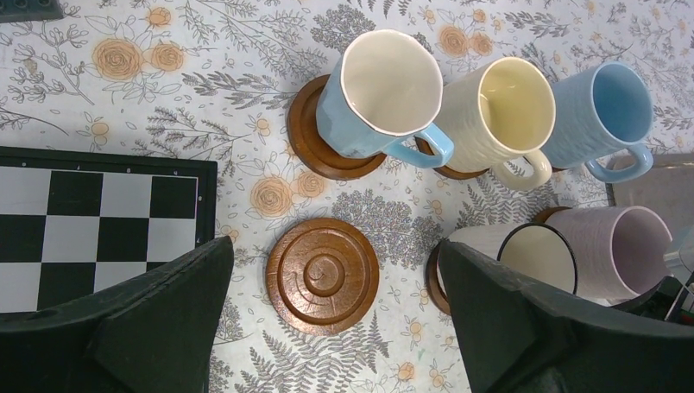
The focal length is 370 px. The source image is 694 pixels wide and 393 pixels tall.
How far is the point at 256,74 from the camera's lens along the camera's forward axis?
14.38 inches

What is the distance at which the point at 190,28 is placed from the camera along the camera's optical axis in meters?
0.351

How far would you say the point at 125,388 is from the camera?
2.87 inches

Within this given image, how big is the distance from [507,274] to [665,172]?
603 millimetres

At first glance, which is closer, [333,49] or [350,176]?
[350,176]

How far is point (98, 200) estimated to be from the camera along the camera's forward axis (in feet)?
0.947

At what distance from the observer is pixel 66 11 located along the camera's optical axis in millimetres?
319

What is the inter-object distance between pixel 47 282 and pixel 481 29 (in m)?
0.514

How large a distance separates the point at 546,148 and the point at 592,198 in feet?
0.399

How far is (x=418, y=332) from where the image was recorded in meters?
0.382

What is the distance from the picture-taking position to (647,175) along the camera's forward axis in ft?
1.723

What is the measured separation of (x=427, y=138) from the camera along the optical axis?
28.9 cm

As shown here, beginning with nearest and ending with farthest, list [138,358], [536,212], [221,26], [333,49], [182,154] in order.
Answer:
[138,358] → [182,154] → [221,26] → [333,49] → [536,212]

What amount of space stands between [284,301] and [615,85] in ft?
1.381

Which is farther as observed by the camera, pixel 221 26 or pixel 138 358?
pixel 221 26

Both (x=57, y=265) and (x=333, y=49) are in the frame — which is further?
(x=333, y=49)

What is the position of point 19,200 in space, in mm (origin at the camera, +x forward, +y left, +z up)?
(272, 246, -3)

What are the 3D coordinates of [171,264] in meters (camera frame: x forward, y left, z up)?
(0.107, 0.051, -0.020)

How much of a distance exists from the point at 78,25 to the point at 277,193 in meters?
0.225

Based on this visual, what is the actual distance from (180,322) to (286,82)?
0.313m

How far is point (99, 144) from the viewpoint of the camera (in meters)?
0.312

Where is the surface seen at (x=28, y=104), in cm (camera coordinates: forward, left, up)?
(30.0, 26.2, 7.5)

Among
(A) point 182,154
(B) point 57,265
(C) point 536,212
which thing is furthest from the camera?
(C) point 536,212
